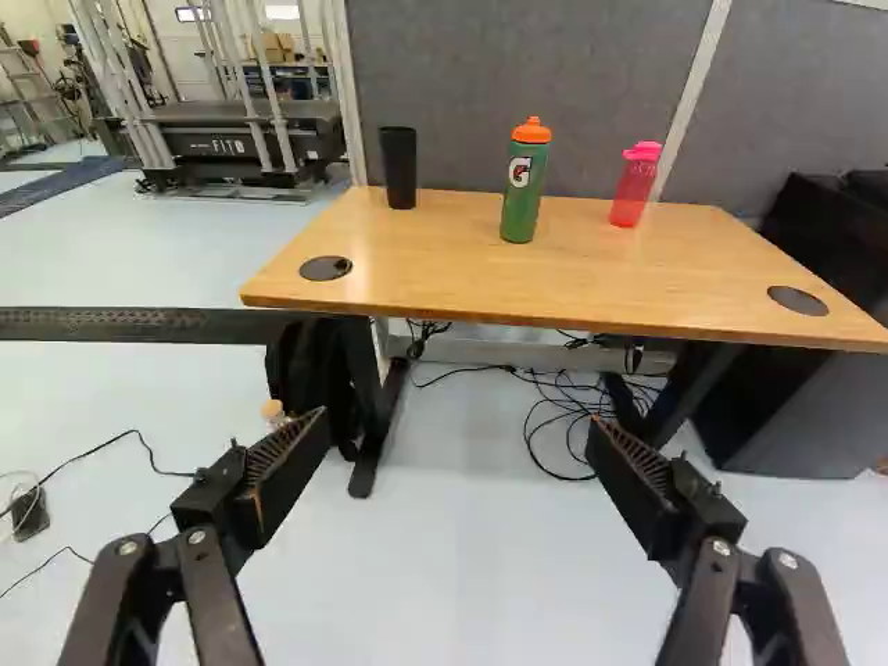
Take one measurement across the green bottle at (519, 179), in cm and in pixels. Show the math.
True size ≈ 6.9 cm
Endpoints: (506, 177), (543, 183)
Size in pixels = √((543 − 506)² + (183 − 177)²) = 37 px
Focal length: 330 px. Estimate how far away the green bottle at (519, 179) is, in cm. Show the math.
Depth = focal length × true size / size in pixels = 330 × 6.9 / 37 = 61.5 cm
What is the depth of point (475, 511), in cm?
90.1
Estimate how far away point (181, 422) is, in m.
1.093
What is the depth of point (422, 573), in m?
0.786
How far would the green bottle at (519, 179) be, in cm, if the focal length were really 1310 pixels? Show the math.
Depth = focal length × true size / size in pixels = 1310 × 6.9 / 37 = 244.3 cm
